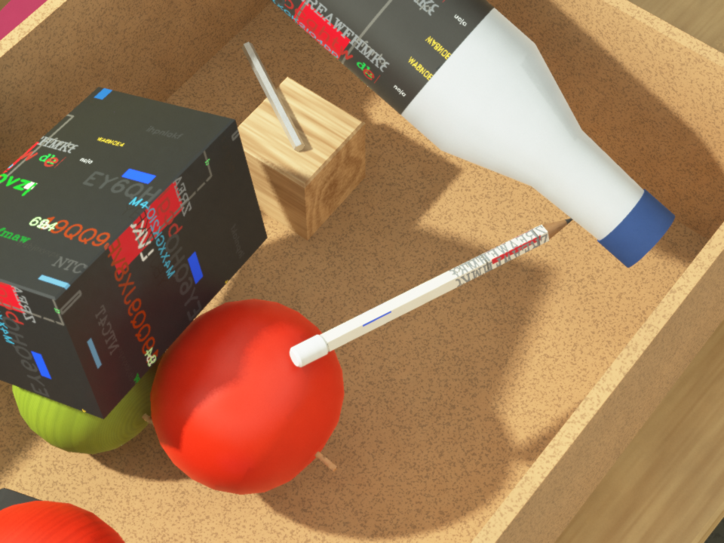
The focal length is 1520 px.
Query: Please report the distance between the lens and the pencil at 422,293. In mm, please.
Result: 622 millimeters
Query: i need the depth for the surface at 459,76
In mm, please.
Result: 619 millimeters
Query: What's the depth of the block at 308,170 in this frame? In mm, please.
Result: 704 millimeters
